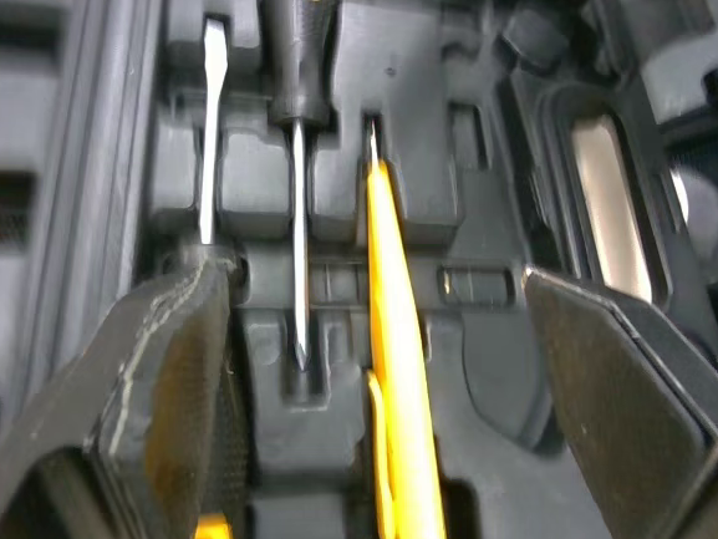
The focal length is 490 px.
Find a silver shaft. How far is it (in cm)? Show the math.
Location: (299, 148)
Edges: (297, 121), (302, 370)
Span in pixels = √((302 − 297)² + (370 − 121)²) = 249 px
Physical span ≈ 7.4 cm
Depth = focal length × physical span ÷ span in pixels = 490 × 7.4 ÷ 249 = 14.6 cm
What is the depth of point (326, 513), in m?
0.120
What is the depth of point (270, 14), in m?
0.158
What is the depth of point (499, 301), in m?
0.160
